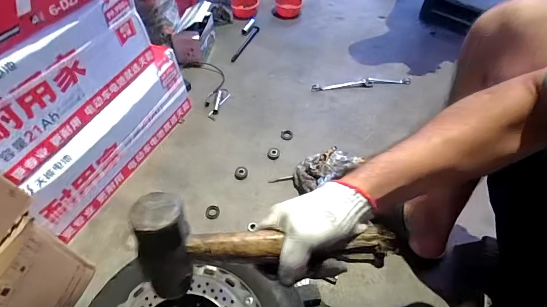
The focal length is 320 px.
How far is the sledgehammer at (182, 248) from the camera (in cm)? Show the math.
Edge pixels: (143, 272), (394, 235)
True size across the view ≈ 26.4 cm
Apparent size = √((394 − 143)² + (272 − 235)²) = 254 px
Depth = focal length × true size ÷ apparent size = 320 × 26.4 ÷ 254 = 33.3 cm
